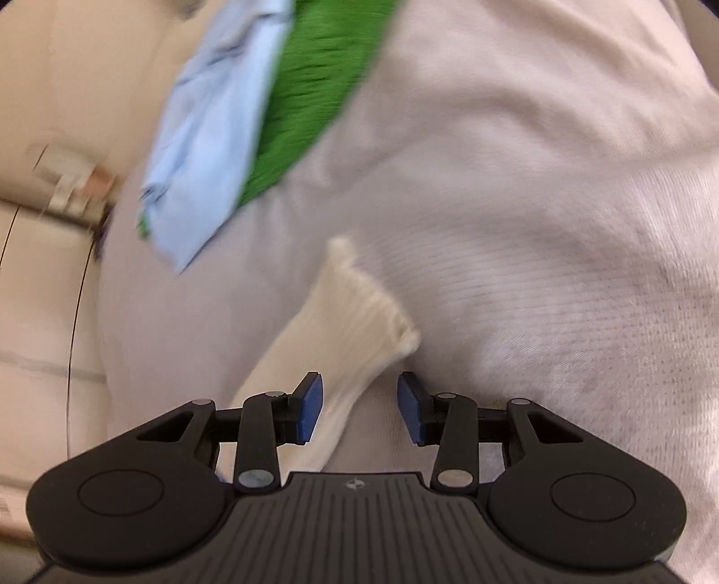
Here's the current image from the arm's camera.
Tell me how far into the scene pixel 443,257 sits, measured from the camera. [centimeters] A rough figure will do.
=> 13 centimeters.
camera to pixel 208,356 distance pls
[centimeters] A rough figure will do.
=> 27 centimeters.
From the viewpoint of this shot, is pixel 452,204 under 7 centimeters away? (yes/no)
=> No.
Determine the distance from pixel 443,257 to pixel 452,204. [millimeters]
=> 24 millimeters.
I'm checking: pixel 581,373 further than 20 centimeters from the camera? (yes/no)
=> No.
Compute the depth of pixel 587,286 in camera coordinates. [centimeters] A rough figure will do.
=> 9 centimeters.
